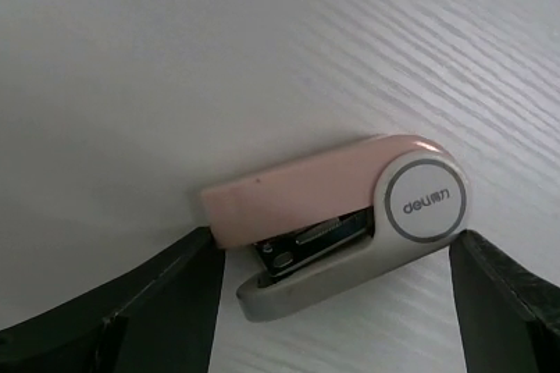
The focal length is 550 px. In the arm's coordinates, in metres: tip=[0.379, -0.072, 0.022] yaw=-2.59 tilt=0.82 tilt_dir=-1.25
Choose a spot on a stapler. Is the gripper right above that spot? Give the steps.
Stapler: at (331, 220)
Spot straight below the gripper: (336, 239)
Offset right in the image ≈ -0.001 m
Offset up in the image ≈ 0.006 m
Image right, in the arm's axes = (cos(yaw), sin(yaw)) = (cos(-2.59), sin(-2.59)) = (-0.852, -0.524)
Image up, in the arm's axes = (-sin(yaw), cos(yaw)) = (0.524, -0.852)
Move = offset right × image right + offset up × image up = -0.001 × (-0.852, -0.524) + 0.006 × (0.524, -0.852) = (0.004, -0.005) m
New position = tip + move = (0.379, -0.072) + (0.004, -0.005) = (0.383, -0.077) m
Distance to move = √(0.004² + (-0.005)²) = 0.006 m
Lined up (within 0.02 m)? 0.006 < 0.02, so yes
